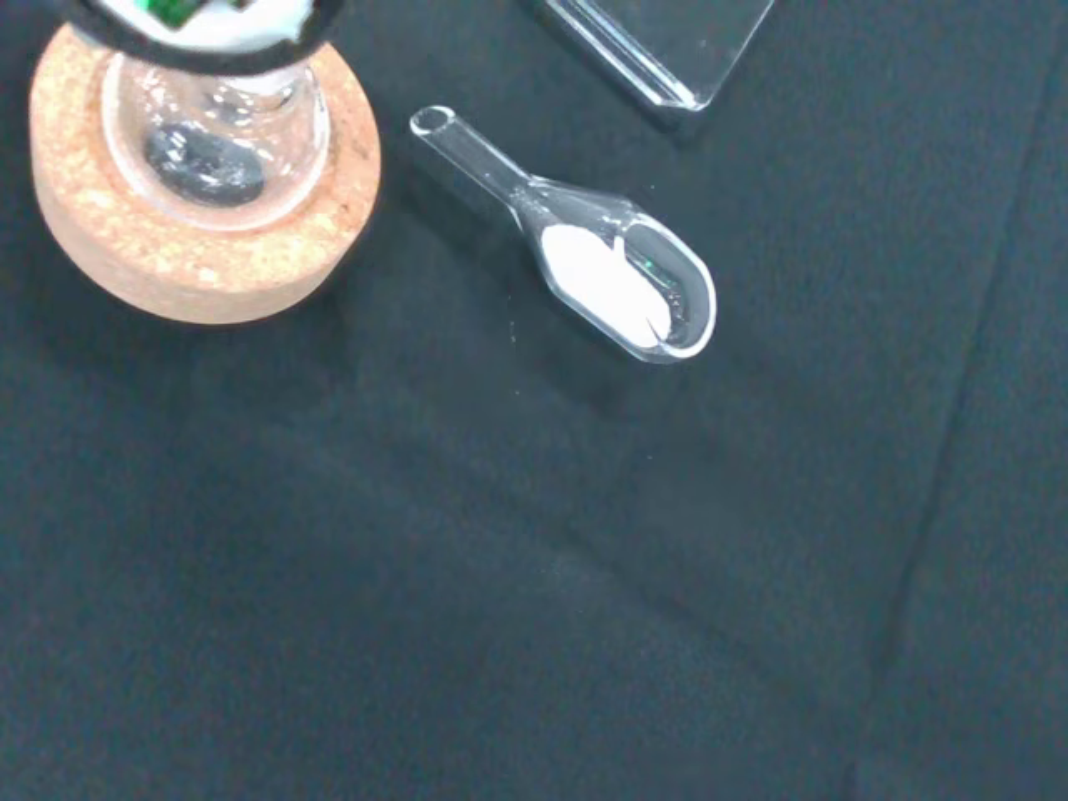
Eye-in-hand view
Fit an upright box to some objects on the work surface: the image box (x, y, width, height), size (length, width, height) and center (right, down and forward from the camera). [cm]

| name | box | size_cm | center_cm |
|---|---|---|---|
| round cork ring | [30, 27, 350, 297] | [7.7, 6.3, 2.9] | [-7.9, -5.2, 25.2] |
| clear glass scoop | [411, 107, 305, 255] | [10.6, 3.1, 2.6] | [1.0, -4.8, 29.6] |

